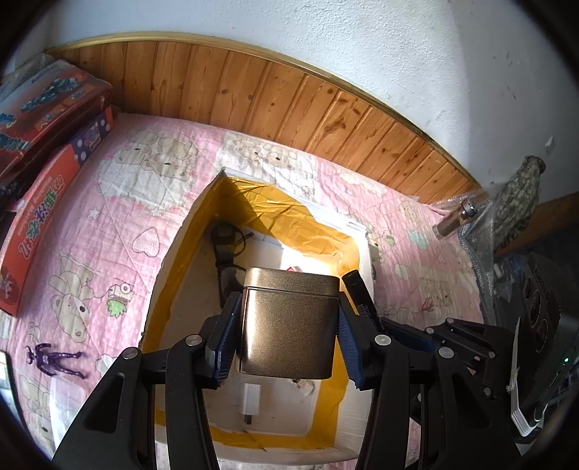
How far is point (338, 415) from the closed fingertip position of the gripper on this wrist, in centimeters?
20.1

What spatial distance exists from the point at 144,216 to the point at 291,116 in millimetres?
423

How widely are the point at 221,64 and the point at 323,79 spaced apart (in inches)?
9.54

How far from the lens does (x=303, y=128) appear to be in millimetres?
543

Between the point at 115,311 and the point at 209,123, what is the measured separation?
0.501 m

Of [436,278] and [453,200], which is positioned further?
[453,200]

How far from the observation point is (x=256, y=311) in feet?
0.336

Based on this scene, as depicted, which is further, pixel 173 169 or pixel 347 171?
pixel 347 171

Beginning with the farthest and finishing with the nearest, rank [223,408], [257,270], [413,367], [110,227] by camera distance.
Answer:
[110,227] > [223,408] > [257,270] > [413,367]

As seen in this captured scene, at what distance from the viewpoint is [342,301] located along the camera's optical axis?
0.107 m

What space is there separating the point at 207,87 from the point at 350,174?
46.9cm

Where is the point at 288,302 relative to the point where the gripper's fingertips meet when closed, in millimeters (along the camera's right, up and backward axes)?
(1, 5, 26)

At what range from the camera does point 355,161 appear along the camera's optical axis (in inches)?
24.98

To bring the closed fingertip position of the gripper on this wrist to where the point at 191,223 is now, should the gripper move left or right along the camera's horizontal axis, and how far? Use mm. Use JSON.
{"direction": "left", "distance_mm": 109}

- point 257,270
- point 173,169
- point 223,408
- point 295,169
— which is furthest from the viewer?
point 295,169

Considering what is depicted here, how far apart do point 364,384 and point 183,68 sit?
0.615 m

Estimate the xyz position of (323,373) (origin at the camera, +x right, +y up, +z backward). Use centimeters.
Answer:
(1.8, -6.6, -9.5)

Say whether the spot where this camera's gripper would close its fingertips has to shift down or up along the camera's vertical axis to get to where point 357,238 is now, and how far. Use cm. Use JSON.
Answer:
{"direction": "up", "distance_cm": 3.6}

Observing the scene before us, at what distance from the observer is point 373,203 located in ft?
1.964

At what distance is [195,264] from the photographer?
1.024 ft

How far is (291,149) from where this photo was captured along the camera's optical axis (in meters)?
0.571

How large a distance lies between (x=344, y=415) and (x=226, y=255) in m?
0.272

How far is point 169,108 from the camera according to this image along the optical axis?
45.5cm

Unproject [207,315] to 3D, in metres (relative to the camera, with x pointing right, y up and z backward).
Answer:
(-0.109, -0.104, -0.282)

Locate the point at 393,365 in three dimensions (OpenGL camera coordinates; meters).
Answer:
(0.037, -0.043, -0.061)

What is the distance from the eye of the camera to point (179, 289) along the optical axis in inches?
11.17
